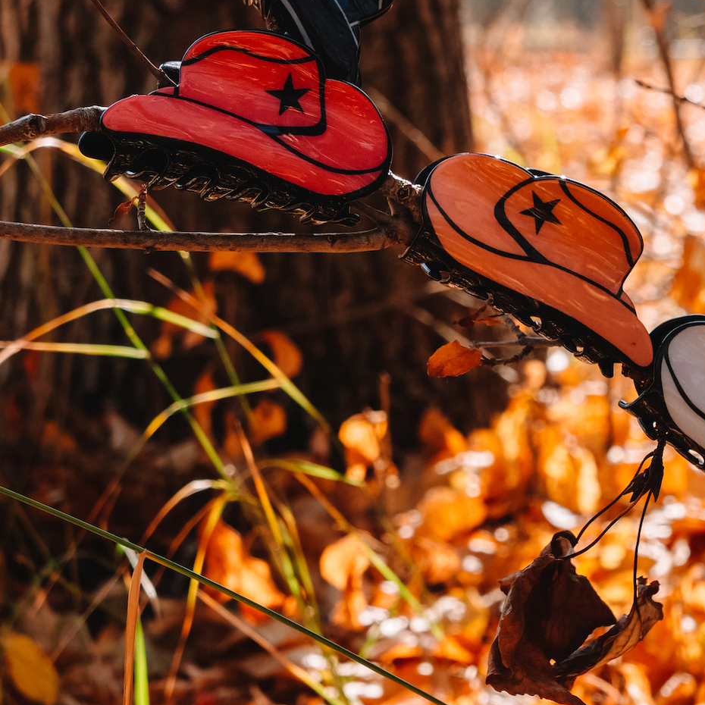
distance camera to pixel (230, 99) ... 46.5 cm
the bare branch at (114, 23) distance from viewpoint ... 47.9 cm
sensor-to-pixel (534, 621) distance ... 52.4 cm
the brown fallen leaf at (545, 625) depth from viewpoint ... 52.6 cm
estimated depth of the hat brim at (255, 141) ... 46.1 cm
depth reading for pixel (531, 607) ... 52.4 cm
